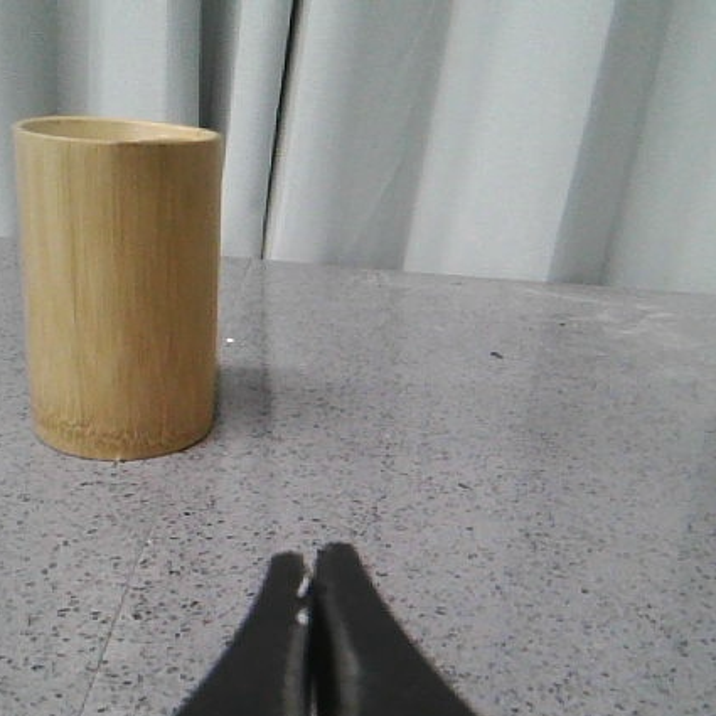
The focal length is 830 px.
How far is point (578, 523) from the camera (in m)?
0.329
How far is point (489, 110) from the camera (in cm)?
65.9
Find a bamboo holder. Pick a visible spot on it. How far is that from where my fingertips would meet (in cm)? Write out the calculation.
Where the fingertips would meet: at (329, 612), depth ≈ 11.7 cm
Bamboo holder: at (117, 194), depth ≈ 30.0 cm
Forward = object depth − fingertip depth = 30.0 − 11.7 = 18.3 cm
Right of the fingertips ≈ -7.2 cm
Down from the fingertips ≈ -10.1 cm
Distance = √(forward² + right² + down²) = √(18.3² + (-7.2)² + (-10.1)²) = 22.1 cm
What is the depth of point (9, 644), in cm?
24.1
